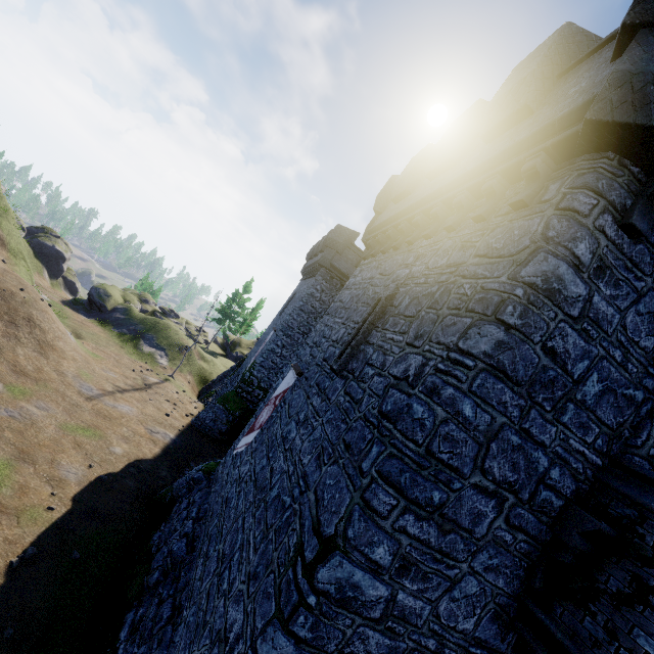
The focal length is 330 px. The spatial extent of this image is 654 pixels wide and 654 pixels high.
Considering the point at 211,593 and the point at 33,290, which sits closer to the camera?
the point at 211,593

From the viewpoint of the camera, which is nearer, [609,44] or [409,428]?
[409,428]

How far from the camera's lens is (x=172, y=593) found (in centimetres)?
798

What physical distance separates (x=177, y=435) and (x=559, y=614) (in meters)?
19.2

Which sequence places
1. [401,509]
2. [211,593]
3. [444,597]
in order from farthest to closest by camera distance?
[211,593] → [444,597] → [401,509]

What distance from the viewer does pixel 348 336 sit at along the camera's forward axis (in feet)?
29.9

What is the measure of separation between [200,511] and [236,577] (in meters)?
5.44

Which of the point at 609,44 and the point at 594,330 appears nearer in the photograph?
the point at 594,330

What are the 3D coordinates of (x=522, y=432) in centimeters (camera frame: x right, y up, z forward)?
(276, -149, 461)

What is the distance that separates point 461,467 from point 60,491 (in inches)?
533

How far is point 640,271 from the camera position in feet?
15.7

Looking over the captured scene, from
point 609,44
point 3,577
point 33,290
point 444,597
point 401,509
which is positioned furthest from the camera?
point 33,290

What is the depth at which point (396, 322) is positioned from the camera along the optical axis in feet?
22.8

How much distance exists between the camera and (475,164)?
24.1 ft

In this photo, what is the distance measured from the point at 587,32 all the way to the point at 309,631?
11.1m

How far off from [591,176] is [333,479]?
592 cm

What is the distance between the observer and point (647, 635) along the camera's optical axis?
12.7ft

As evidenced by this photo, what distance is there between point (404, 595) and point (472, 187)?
744 centimetres

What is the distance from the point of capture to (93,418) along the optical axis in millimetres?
16047

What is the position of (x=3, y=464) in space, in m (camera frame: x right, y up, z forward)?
(-10.78, -4.58, 10.90)

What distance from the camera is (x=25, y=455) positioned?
11.7 metres

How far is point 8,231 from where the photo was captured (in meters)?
23.9

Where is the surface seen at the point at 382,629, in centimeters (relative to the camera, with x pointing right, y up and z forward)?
(75, -410, 443)
